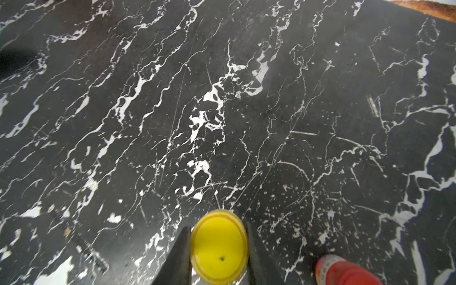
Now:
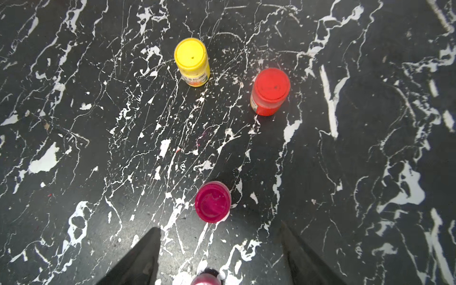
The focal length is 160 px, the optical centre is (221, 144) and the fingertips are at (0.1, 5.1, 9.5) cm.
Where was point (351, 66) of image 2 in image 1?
out of view
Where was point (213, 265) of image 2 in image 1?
out of view
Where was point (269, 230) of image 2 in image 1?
out of view
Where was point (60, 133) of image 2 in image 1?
[79, 246]
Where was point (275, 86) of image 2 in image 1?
out of view
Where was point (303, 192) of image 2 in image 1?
out of view
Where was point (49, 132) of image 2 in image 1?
[67, 241]
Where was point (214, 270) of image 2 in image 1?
out of view
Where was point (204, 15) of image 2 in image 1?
[265, 135]
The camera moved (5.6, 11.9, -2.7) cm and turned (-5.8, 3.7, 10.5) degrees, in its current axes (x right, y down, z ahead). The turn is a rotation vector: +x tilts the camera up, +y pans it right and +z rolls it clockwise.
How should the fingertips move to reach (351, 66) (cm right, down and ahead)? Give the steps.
Match in image 1: out of view, so can't triangulate
Depth ≈ 18.5 cm
Right of the camera ≈ 15.1 cm
Down from the camera ≈ -8.4 cm
From the fingertips = (right, down, depth) - fingertips = (15.1, -8.4, 18.5) - (0.1, 5.1, 9.5) = (15.0, -13.5, 9.0) cm
Between the fingers? no
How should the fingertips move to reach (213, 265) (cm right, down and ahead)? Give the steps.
Match in image 1: out of view, so can't triangulate
Depth ≈ 15.9 cm
Right of the camera ≈ -0.8 cm
Down from the camera ≈ 11.3 cm
From the fingertips = (right, down, depth) - fingertips = (-0.8, 11.3, 15.9) - (0.1, 5.1, 9.5) = (-0.9, 6.2, 6.4) cm
Between the fingers? no
